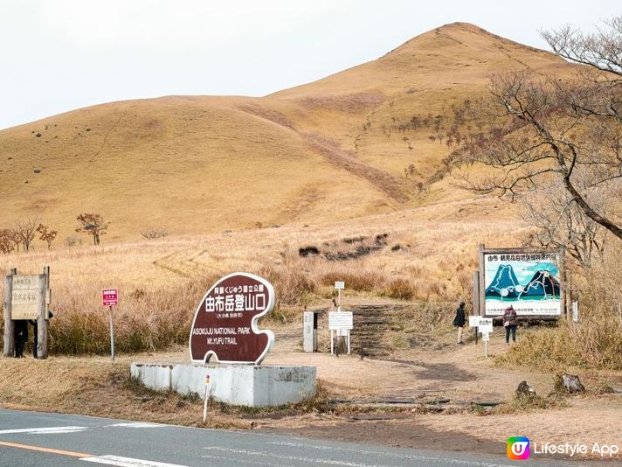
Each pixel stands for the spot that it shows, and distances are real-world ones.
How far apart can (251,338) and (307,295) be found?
18.3 meters

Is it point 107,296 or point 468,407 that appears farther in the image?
point 107,296

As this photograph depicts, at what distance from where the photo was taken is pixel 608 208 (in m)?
30.5

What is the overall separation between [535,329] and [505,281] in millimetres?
2012

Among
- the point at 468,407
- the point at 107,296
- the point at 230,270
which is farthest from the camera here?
the point at 230,270

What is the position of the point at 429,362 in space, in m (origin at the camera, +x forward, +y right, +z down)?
(25.16, 3.45, 3.76)

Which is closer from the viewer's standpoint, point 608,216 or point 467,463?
point 467,463

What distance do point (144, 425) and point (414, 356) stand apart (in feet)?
47.1

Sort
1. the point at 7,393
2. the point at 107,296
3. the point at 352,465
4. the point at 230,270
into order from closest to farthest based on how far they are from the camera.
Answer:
the point at 352,465 < the point at 7,393 < the point at 107,296 < the point at 230,270

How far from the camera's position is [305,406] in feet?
52.5

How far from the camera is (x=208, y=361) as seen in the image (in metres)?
17.9

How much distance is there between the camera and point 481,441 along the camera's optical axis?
12.0 metres

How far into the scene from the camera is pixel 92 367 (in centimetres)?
1826

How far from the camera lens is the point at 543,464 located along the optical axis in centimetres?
991

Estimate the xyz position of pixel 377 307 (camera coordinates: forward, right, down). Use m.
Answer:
(32.53, 2.52, 2.78)

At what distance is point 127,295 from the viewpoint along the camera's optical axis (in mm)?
31427

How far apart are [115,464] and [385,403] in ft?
24.4

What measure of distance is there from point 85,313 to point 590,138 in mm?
15244

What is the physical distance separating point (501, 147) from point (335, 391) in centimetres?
641

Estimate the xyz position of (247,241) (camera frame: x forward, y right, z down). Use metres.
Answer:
(54.30, -3.98, 0.52)

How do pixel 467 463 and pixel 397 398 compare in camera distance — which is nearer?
pixel 467 463

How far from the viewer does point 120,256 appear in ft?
155

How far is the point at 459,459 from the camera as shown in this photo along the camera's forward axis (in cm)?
1029
